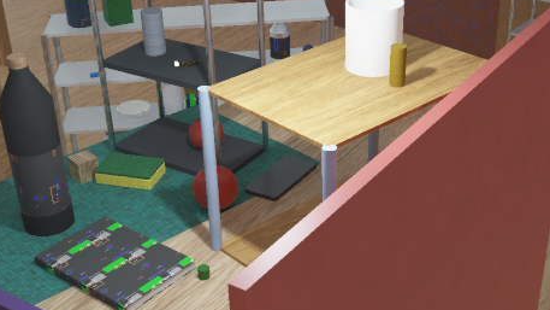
straight-line distance the sponge at (130, 170) to point (276, 72) (feet) = 1.4
farther from camera (the mug at (372, 33) vs the phone at (281, 177)) = phone
nearer the camera, the block at (83, 167) or point (11, 290) = point (11, 290)
distance camera to the sponge at (130, 170) (feet) = 5.2
